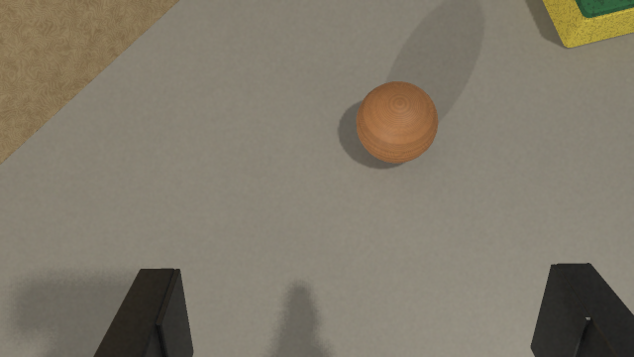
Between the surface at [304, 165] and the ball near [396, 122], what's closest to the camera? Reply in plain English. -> When the surface at [304, 165] and the ball near [396, 122] are compared by distance to the camera, the closer is the ball near [396, 122].
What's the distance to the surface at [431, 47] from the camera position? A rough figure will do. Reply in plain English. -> The range from the camera to the surface at [431, 47] is 321 millimeters.
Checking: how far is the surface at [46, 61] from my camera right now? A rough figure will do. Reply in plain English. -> Looking through the camera, the surface at [46, 61] is about 732 millimeters away.
